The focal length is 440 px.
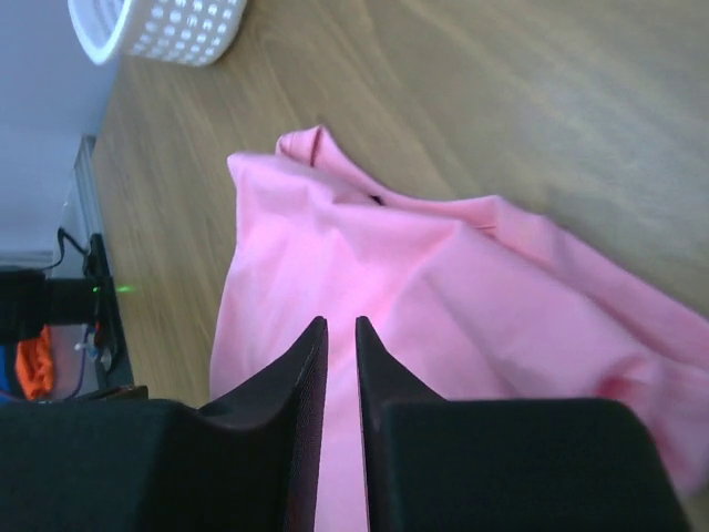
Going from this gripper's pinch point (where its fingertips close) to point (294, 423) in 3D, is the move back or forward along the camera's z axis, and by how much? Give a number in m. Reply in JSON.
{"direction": "back", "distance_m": 0.072}

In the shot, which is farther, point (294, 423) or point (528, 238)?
point (528, 238)

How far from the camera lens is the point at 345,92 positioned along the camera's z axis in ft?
0.839

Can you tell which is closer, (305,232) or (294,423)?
(294,423)

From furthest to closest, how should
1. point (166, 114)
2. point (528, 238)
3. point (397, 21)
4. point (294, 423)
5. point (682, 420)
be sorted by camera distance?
1. point (166, 114)
2. point (397, 21)
3. point (528, 238)
4. point (682, 420)
5. point (294, 423)

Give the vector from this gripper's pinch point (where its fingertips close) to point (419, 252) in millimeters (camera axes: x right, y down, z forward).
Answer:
(34, -27, 50)

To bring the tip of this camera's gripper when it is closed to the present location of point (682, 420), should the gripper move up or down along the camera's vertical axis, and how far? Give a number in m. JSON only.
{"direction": "down", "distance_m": 0.029}

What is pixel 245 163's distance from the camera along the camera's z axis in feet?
0.905

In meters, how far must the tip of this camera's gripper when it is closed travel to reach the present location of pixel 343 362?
0.093

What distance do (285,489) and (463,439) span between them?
4.7 centimetres

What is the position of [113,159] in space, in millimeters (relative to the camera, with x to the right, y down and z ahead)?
(-323, -146, 577)

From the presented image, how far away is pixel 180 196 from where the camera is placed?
16.45 inches

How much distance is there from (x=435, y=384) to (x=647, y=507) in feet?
0.555

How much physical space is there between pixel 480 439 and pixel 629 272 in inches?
5.74

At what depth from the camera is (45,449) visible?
3.2 centimetres

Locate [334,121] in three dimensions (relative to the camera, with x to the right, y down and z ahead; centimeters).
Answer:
(-1.4, -8.8, 26.2)

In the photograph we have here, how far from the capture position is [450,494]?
3.0 centimetres

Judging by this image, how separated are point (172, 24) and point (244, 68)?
0.056 meters

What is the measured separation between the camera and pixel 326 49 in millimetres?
268

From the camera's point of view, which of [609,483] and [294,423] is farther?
[294,423]

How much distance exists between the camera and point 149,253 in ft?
1.560

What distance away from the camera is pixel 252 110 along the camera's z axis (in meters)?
0.328

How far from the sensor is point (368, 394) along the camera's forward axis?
83 mm

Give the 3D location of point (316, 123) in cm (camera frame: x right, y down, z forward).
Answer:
(-2.5, -9.1, 27.4)

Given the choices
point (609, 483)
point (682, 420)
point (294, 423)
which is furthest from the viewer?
point (682, 420)

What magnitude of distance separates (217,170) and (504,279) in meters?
0.273

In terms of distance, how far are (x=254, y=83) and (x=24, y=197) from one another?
24.41 inches
